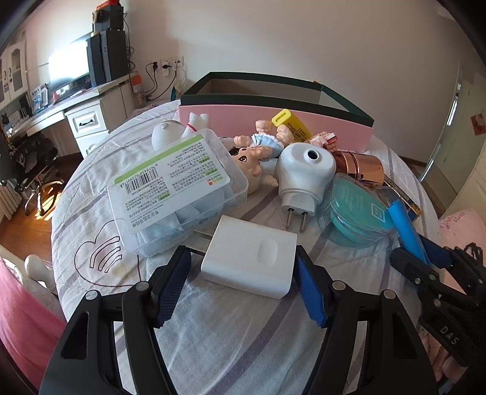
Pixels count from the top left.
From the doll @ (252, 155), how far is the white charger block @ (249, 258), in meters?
My estimate is 0.087 m.
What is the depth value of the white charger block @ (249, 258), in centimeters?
It's roughly 9.9 cm from the lens.
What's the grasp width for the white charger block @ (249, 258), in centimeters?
Maybe 4.9 cm.
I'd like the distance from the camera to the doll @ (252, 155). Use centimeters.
Its depth is about 15.1 cm.
